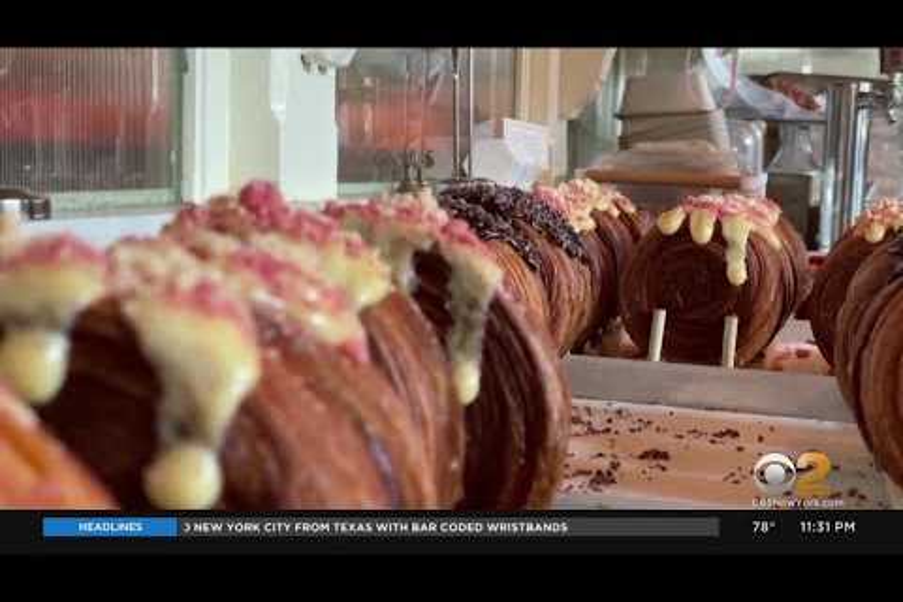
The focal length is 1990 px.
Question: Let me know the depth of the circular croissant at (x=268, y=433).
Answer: Close to 18.7 inches.

